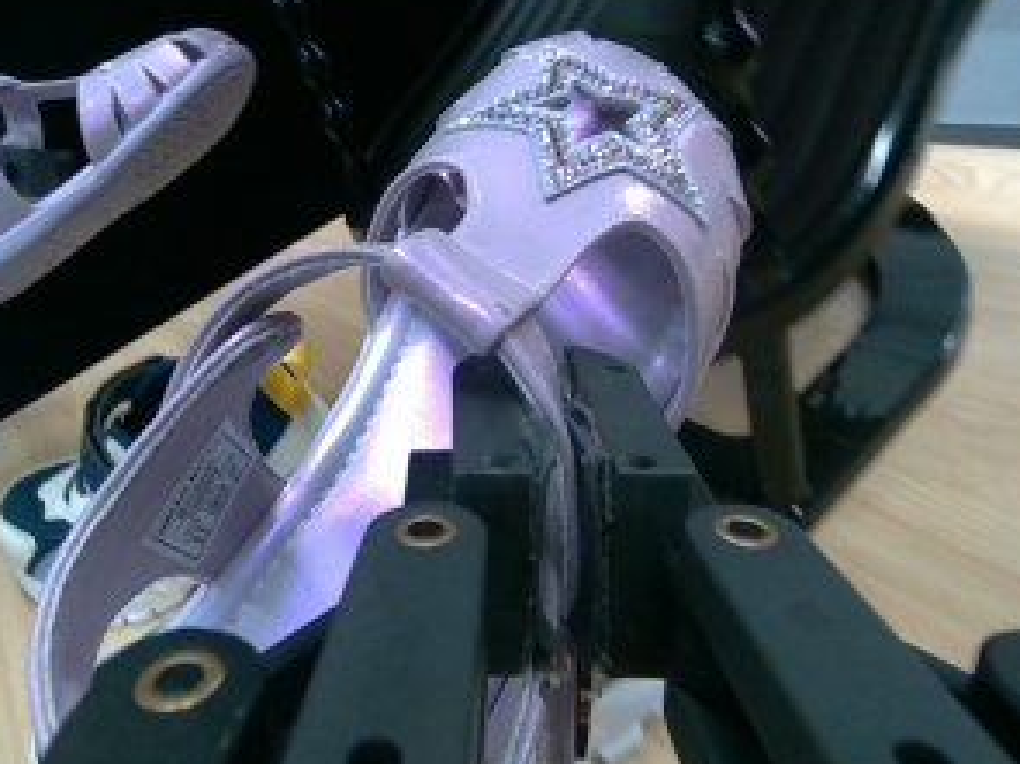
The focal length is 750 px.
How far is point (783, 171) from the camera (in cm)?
24.7
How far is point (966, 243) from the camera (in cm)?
37.8
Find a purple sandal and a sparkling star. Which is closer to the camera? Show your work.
Purple sandal: pixel (164, 98), depth: about 33.0 cm
Sparkling star: pixel (603, 122), depth: about 15.8 cm
Compare the depths: 15.8 < 33.0
Answer: sparkling star
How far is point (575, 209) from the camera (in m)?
0.136
